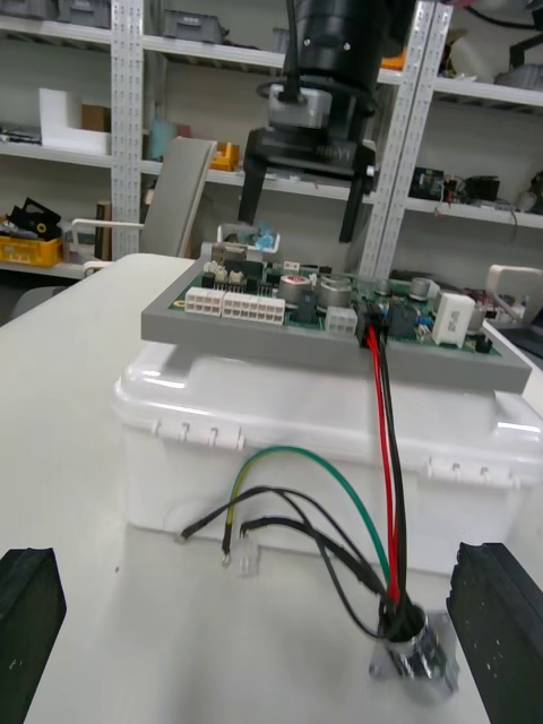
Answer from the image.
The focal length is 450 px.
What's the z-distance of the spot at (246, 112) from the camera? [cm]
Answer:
278.2 centimetres
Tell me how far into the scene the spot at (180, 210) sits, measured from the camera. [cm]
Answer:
115.3 centimetres
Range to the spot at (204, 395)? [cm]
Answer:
24.3 centimetres
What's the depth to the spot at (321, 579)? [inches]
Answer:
10.3 inches
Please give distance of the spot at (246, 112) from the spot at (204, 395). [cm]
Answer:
299.5 centimetres
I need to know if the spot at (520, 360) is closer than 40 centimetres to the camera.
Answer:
yes
